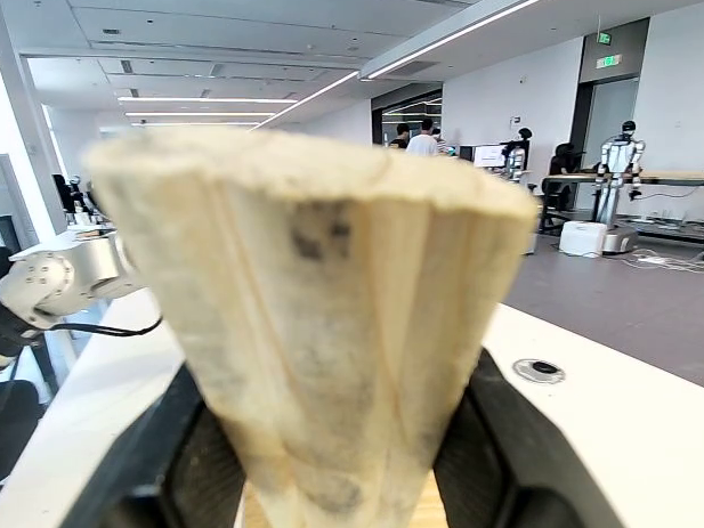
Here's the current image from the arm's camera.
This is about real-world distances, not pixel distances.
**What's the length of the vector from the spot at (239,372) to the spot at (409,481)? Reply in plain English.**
About 44 millimetres apart.

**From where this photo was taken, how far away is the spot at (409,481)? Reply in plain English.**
69 millimetres from the camera.

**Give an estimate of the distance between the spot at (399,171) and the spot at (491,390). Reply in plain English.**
The distance is about 41 millimetres.

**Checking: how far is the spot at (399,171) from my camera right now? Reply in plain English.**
Close to 51 millimetres.

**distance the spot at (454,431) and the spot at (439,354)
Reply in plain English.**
roughly 20 millimetres

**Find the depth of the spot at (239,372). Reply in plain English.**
Somewhere near 55 millimetres.

